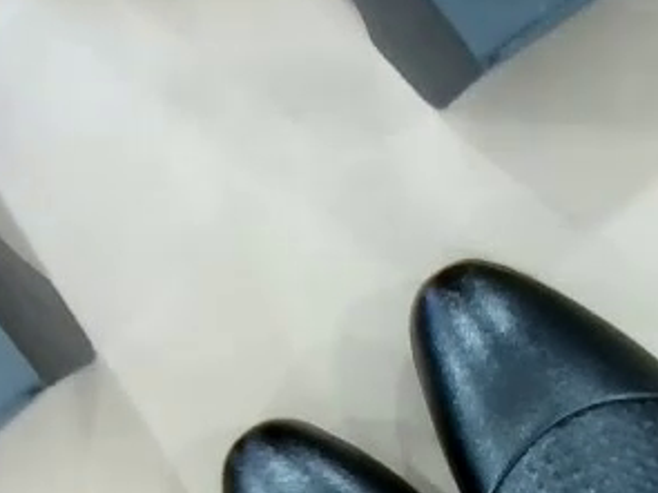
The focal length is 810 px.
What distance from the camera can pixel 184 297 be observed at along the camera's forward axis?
0.965 feet

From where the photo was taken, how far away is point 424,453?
27.0 cm

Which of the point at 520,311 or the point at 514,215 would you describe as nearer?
the point at 520,311

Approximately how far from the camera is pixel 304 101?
1.005 ft

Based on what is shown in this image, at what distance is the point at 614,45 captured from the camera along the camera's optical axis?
296 millimetres

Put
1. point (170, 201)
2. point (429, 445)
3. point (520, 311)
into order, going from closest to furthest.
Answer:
point (520, 311), point (429, 445), point (170, 201)

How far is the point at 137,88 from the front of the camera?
0.318 metres

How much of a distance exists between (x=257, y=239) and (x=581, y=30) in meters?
0.149

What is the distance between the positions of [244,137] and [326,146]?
1.26 inches

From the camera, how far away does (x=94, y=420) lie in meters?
0.288

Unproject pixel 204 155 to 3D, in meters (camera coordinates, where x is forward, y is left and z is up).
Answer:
(0.307, 0.048, 0.035)

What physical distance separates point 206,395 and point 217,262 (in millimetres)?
49

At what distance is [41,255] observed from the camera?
305mm

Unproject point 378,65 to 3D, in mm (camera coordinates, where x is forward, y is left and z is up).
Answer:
(307, -19, 70)

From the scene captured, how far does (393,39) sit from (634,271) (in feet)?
0.393

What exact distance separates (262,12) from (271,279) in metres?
0.111

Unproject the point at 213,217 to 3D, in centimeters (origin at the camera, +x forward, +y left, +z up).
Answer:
(30.0, 4.3, 1.1)

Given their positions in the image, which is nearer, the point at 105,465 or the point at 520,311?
the point at 520,311

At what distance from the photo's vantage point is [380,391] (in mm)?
277

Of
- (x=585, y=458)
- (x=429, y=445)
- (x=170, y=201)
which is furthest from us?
(x=170, y=201)

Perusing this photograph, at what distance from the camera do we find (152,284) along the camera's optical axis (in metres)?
0.297

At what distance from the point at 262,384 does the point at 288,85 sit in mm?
114
